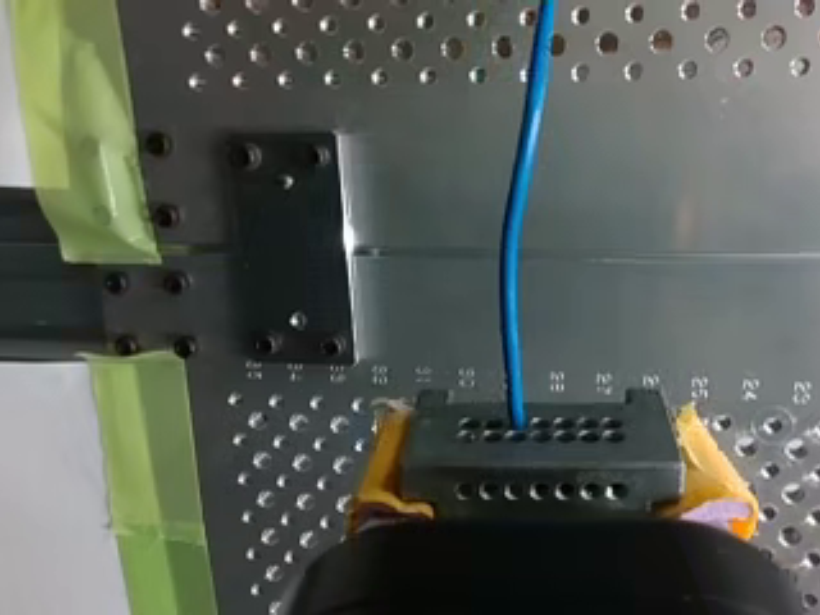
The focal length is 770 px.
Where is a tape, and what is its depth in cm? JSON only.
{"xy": [67, 39], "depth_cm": 32.6}
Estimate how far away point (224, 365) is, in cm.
35.6
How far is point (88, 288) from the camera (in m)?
0.36
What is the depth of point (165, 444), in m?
0.37
